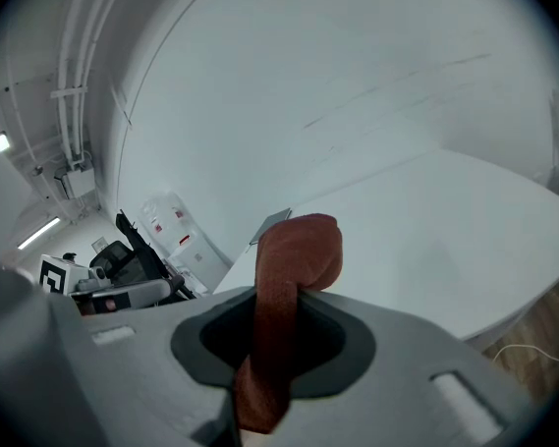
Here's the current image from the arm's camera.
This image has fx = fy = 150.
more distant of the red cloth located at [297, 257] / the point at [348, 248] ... The point at [348, 248]
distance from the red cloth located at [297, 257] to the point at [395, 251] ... 28 cm
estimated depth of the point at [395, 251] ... 26 cm
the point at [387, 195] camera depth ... 42 cm
